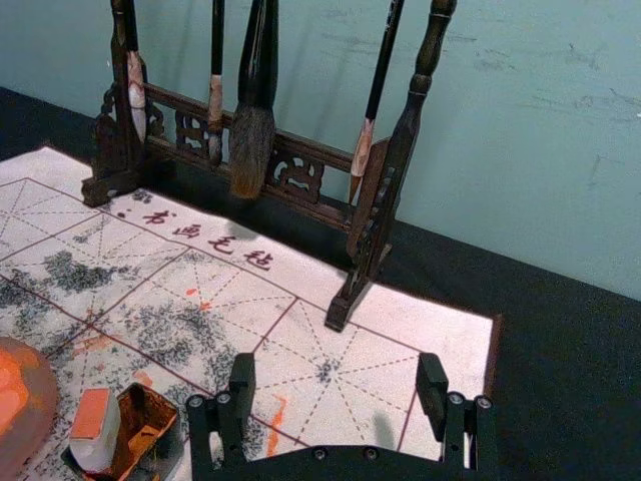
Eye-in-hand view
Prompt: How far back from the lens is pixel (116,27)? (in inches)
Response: 12 in.

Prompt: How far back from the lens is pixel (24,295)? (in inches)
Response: 10 in.

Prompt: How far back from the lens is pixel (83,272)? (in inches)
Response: 11 in.

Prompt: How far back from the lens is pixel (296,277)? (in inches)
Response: 12 in.

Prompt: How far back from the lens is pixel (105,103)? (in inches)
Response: 13 in.

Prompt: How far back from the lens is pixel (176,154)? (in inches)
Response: 14 in.

